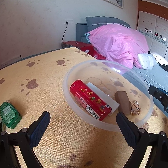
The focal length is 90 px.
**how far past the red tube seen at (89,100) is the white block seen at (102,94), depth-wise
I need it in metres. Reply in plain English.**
In this image, the white block seen at (102,94) is behind the red tube seen at (89,100) by roughly 0.033 m.

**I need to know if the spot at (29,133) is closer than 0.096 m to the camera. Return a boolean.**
true

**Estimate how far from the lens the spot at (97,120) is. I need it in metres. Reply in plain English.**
The spot at (97,120) is at a depth of 0.116 m.

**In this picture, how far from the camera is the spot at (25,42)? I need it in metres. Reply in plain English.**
The distance from the camera to the spot at (25,42) is 1.047 m.

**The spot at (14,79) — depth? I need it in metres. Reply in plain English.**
Looking through the camera, the spot at (14,79) is about 0.223 m away.

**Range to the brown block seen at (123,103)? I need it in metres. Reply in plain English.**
In this image, the depth of the brown block seen at (123,103) is roughly 0.167 m.

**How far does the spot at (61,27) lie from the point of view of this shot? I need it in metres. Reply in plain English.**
The range from the camera to the spot at (61,27) is 1.275 m.

